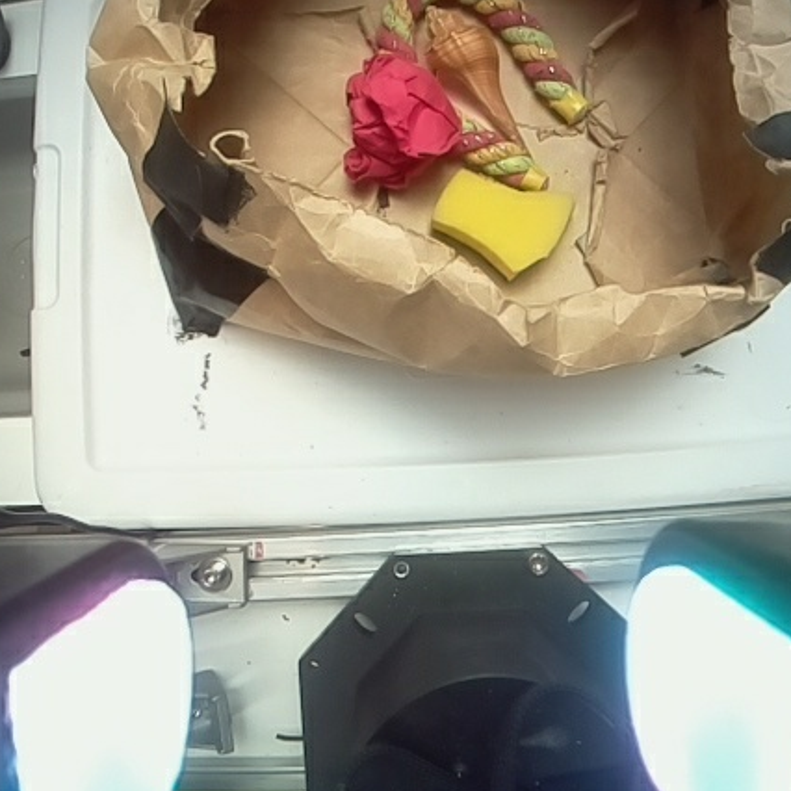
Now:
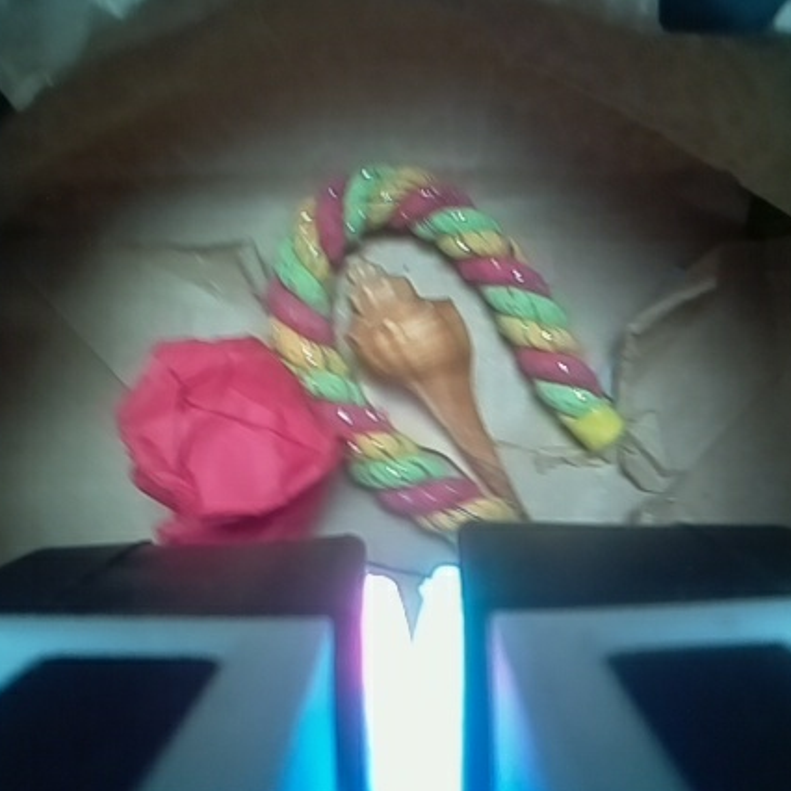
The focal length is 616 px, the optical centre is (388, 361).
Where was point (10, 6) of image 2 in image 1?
out of view
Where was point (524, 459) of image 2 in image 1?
[531, 133]
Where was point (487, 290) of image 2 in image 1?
[505, 31]
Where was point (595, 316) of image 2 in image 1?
[571, 48]
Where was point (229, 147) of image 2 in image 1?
out of view
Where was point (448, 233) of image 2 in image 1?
out of view
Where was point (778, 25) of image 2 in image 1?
out of view
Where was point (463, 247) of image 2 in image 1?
[491, 4]
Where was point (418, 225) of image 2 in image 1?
out of view
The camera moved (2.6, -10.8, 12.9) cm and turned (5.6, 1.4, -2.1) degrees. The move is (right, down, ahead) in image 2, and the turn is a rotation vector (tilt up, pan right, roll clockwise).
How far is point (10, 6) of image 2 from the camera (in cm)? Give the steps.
In image 1: out of view, so can't triangulate
Estimated depth ~ 9.9 cm
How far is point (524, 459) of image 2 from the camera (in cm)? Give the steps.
In image 1: (531, 133)
Lens distortion: small
Without the rotation = (531, 133) rotated by (-5.6, -1.4, 2.1) degrees = (518, 205)
Parallax in y = 205 - 459 = -254 px
Pixels from centre = 205 - 361 = -156 px
Depth = (focal length * move down - pixels from centre * move ahead) / parallax = (616 * (-10.8) - (-156) * 12.9) / (-254) = (-6652.8 - (-2012.4)) / (-254) = -4640.4 / (-254) = 18.3 cm
